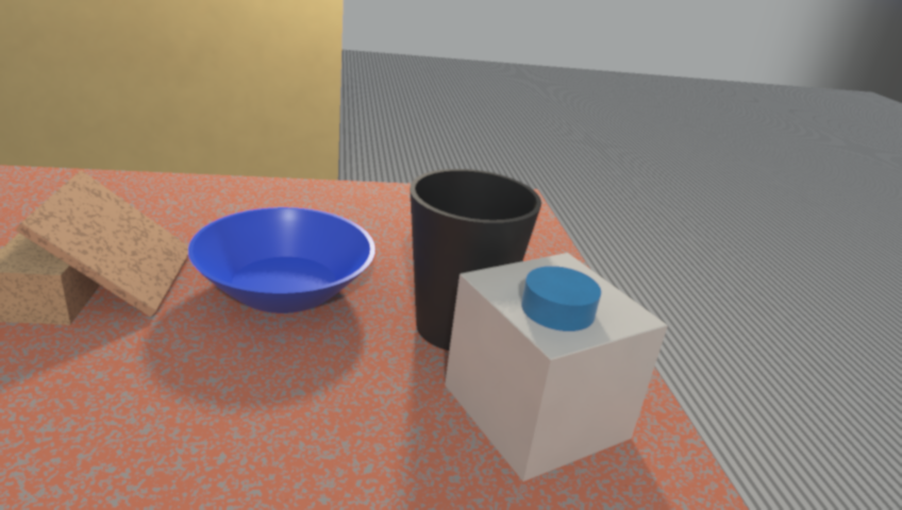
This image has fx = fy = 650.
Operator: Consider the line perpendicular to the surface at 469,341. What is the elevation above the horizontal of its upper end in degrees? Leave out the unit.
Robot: 0
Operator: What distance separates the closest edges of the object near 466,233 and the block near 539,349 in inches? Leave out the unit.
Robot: 0.5
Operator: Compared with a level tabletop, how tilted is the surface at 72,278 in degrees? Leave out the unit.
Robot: 90
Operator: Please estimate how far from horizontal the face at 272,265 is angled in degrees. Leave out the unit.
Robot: 0
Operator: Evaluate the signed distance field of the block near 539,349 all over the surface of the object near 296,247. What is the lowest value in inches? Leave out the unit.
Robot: 3.4
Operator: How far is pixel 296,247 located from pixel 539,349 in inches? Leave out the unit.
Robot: 10.0
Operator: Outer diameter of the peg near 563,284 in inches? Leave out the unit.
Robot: 1.5
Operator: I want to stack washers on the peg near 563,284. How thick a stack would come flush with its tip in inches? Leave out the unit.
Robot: 0.6
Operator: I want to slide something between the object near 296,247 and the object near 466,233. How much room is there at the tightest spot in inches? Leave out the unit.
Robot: 1.3
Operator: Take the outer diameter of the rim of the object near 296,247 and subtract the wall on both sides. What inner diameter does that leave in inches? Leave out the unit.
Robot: 4.6
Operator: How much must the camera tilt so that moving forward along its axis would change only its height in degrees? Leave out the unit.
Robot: 62
